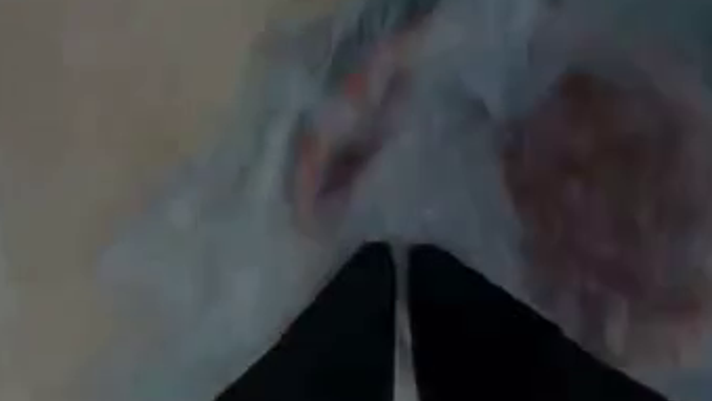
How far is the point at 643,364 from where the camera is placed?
18.2cm

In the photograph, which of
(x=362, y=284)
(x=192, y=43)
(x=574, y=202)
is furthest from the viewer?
(x=192, y=43)

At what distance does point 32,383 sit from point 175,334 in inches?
2.42

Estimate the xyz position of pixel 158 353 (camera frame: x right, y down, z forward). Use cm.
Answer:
(-7.4, 5.7, 25.7)

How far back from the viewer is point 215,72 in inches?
8.99

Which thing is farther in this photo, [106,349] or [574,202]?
[106,349]

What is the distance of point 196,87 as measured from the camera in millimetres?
230

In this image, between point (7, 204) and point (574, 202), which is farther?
point (7, 204)

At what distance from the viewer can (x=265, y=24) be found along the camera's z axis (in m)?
0.222

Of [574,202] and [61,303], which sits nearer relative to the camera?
[574,202]

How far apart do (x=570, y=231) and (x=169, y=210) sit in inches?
5.48

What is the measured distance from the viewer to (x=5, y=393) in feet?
0.869

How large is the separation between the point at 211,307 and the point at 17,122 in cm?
9.8

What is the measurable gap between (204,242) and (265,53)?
7.0 centimetres

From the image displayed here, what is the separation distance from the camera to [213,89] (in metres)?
0.230

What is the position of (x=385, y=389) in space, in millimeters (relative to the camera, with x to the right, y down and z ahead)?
(2, 16, 61)

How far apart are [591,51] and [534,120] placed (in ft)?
0.071

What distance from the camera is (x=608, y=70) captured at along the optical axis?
167 millimetres

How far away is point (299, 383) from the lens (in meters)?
0.062

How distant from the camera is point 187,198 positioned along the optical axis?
24.1 cm

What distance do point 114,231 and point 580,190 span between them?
0.163 meters

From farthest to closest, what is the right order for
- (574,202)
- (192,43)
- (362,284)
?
(192,43)
(574,202)
(362,284)

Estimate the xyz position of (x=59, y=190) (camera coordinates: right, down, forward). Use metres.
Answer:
(-0.109, -0.004, 0.246)
